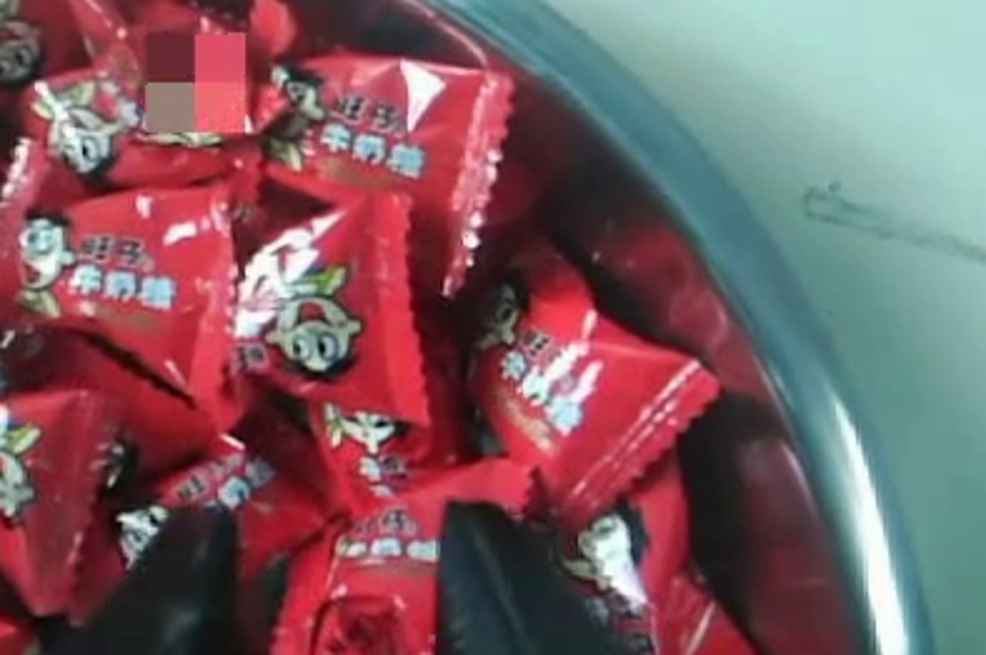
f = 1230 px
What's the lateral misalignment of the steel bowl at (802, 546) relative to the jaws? Right: 0.056 meters
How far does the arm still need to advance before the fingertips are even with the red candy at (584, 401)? 0.045 meters
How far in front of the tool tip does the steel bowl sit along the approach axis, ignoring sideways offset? 0.026 meters
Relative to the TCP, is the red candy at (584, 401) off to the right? Yes
